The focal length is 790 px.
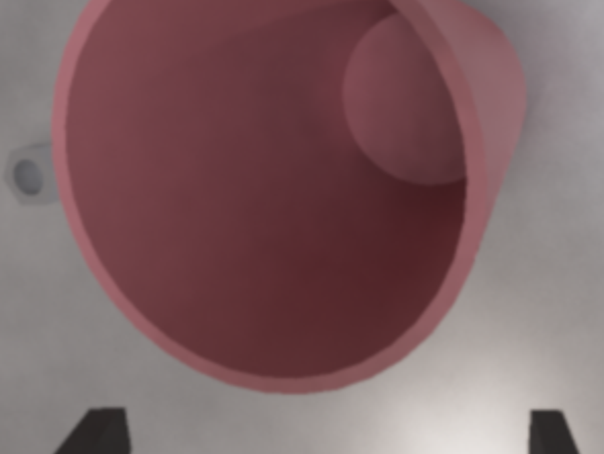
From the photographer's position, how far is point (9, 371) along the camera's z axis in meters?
0.321

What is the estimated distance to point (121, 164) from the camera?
15.8 centimetres

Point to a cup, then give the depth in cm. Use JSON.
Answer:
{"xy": [281, 150], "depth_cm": 20.0}

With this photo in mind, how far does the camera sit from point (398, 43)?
0.215 m

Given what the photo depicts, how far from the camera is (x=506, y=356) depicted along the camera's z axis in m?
0.230

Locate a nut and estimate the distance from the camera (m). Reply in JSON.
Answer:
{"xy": [29, 178], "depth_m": 0.286}
